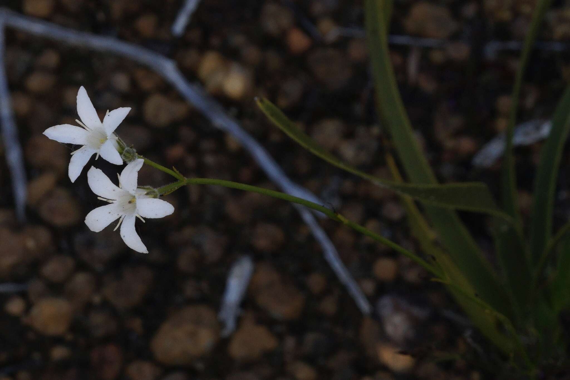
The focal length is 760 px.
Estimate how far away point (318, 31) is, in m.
0.25
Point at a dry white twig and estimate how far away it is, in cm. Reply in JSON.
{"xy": [235, 293], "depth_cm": 21.7}
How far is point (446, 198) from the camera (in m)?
0.17
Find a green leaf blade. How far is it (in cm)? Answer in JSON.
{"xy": [418, 192], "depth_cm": 16.5}
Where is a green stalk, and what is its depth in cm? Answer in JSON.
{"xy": [305, 204], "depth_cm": 13.8}
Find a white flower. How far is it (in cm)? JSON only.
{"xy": [90, 135], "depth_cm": 15.5}
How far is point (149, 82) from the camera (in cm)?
23.7
